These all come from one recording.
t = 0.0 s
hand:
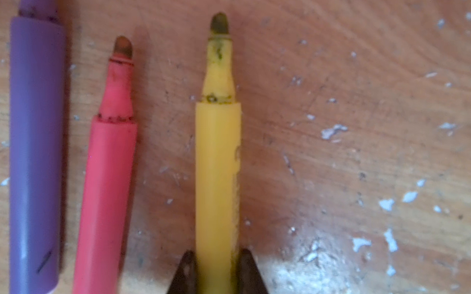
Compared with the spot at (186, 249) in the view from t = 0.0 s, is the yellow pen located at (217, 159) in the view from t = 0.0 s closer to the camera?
Yes
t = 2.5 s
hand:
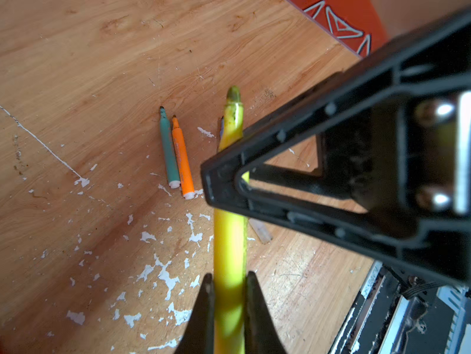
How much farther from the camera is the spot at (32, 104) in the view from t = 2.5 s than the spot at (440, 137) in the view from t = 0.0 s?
171 mm
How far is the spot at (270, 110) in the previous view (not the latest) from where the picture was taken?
Approx. 89 mm
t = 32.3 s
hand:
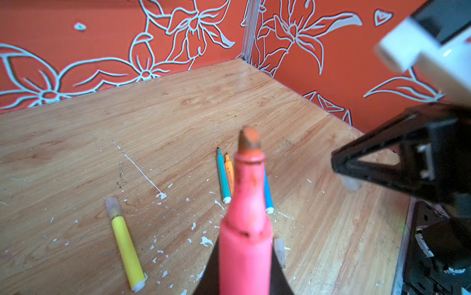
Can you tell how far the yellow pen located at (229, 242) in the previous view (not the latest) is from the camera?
Approx. 82 mm
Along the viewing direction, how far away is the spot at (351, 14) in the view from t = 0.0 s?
Approx. 83 mm
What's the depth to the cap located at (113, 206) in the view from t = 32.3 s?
Approx. 258 mm
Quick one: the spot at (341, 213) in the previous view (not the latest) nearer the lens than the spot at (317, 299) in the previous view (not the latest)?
Yes
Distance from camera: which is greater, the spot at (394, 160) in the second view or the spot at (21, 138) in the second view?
The spot at (21, 138) in the second view
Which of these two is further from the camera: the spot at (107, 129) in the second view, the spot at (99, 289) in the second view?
The spot at (107, 129) in the second view
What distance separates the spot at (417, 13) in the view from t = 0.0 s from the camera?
Approx. 84 mm
